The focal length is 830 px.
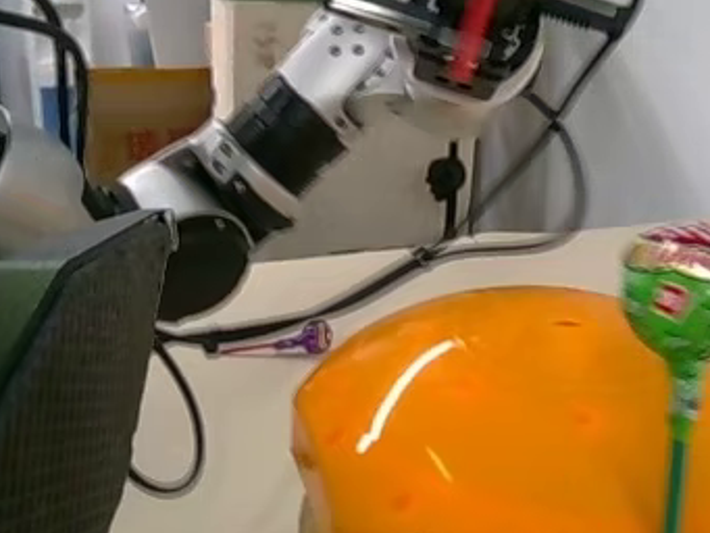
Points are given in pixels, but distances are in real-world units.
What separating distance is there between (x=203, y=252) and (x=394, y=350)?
176mm

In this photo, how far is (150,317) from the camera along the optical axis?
0.100 m

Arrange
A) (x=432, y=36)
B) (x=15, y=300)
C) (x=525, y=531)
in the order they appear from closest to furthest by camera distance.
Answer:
(x=15, y=300) < (x=525, y=531) < (x=432, y=36)

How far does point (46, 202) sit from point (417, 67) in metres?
0.170

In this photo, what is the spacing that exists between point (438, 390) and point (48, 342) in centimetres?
14.9

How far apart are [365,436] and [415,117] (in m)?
0.198

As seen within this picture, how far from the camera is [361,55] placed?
0.367m

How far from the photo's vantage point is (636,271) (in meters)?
0.149

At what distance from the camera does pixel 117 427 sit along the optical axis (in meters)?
0.088

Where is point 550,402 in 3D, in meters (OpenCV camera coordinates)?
(0.047, 0.032, 0.197)

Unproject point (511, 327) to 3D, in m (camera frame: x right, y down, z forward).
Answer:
(0.044, 0.017, 0.231)

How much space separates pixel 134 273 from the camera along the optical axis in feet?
0.302

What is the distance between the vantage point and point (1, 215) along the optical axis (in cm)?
34.7

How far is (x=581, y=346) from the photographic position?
216mm

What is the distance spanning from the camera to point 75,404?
7.6 centimetres

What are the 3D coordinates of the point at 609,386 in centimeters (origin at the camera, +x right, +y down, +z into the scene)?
(6.2, 2.9, 19.8)

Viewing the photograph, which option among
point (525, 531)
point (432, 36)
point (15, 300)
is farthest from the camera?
point (432, 36)

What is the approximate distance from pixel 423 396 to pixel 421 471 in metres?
0.024

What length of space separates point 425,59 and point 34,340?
28.5 centimetres

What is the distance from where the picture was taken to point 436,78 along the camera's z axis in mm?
338

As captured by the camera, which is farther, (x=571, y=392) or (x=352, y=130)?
(x=352, y=130)

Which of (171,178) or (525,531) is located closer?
(525,531)
